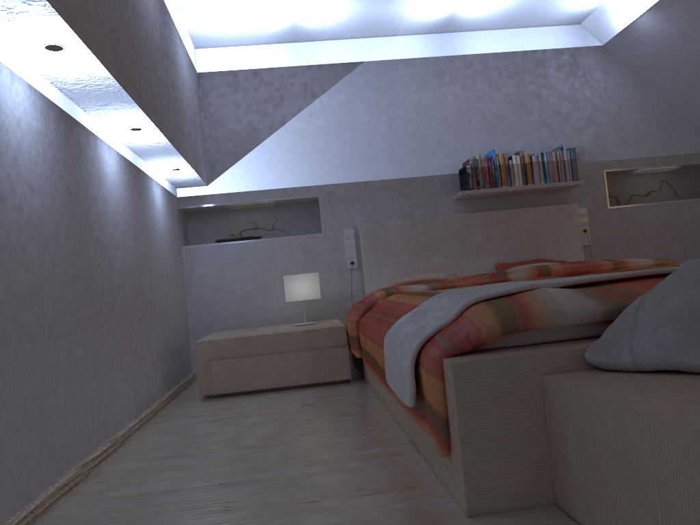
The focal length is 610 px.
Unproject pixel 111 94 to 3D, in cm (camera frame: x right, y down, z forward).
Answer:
(-91, -64, 231)

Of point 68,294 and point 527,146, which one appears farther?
point 527,146

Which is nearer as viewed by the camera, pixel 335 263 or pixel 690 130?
pixel 335 263

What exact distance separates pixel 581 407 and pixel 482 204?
3.44 metres

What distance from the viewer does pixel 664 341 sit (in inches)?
51.2

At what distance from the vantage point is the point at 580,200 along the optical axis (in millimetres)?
4623

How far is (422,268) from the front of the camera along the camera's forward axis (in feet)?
14.4

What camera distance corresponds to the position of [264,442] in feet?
7.51

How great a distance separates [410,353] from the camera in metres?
1.64

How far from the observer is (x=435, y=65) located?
457 cm

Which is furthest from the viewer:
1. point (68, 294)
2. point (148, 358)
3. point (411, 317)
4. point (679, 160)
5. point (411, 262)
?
point (679, 160)

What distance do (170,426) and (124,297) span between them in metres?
0.63

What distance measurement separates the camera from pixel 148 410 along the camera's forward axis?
2972 millimetres

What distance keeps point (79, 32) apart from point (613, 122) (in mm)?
4053

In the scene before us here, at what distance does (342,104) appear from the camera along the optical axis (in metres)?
4.50

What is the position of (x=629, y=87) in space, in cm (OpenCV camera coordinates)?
(216, -136, 470)

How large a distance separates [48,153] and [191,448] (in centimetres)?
118

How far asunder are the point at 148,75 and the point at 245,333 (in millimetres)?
1638

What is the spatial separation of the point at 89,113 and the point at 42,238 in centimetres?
79

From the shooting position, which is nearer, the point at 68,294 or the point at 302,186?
the point at 68,294

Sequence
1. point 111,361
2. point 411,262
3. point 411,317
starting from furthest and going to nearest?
1. point 411,262
2. point 111,361
3. point 411,317

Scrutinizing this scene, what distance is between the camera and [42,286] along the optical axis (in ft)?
6.26

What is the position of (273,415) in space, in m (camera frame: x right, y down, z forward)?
(-0.35, 0.70, 2.78)
